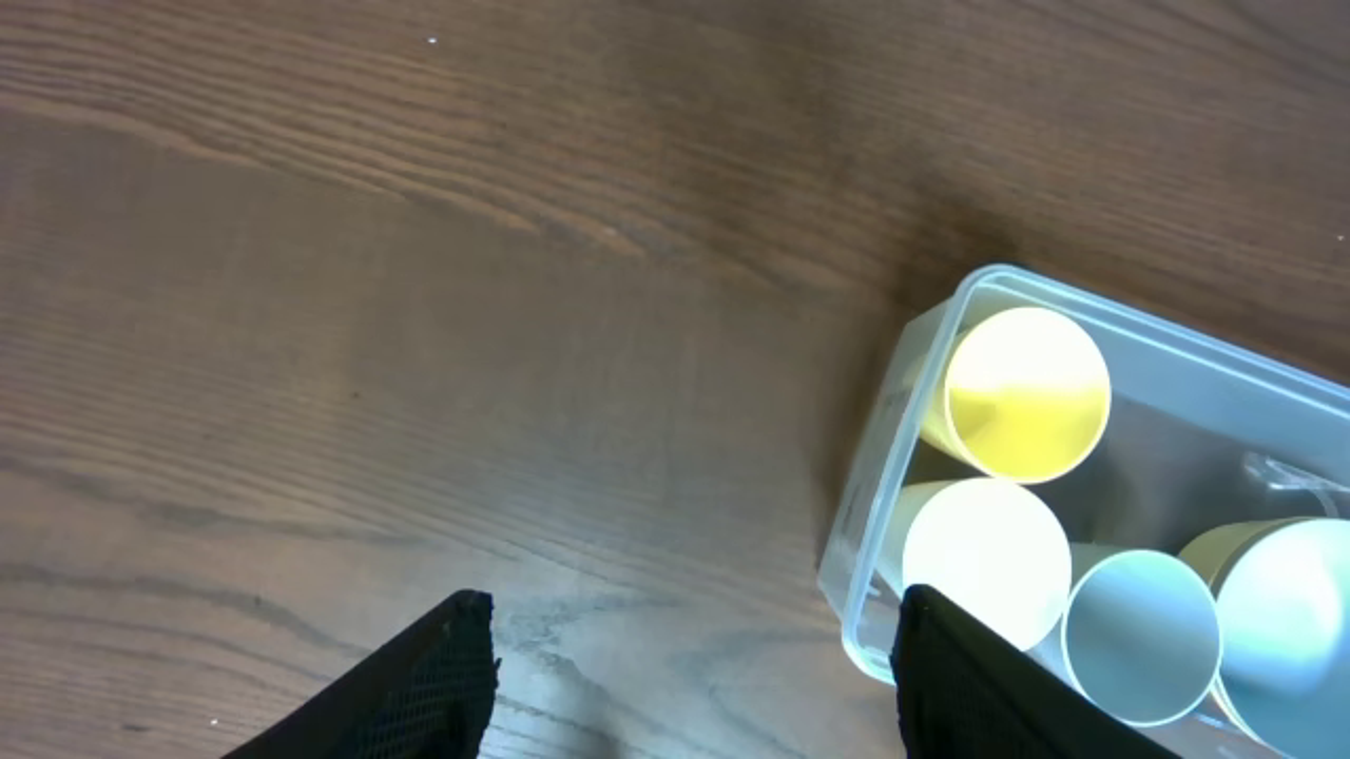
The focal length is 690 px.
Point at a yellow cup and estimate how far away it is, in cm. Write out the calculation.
Location: (1019, 410)
Endpoints: (986, 473), (1065, 317)
Size in the image = √((1065 - 986)² + (473 - 317)²) = 175 px
Real size ≈ 7.7 cm
Distance = focal length · real size / size in the image = 690 · 7.7 / 175 = 30.4 cm
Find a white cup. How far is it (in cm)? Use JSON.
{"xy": [977, 545], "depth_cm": 29.8}
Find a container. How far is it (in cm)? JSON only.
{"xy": [1226, 441], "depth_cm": 39.3}
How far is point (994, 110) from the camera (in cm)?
40.1
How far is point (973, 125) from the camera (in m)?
0.400
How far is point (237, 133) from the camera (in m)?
0.380
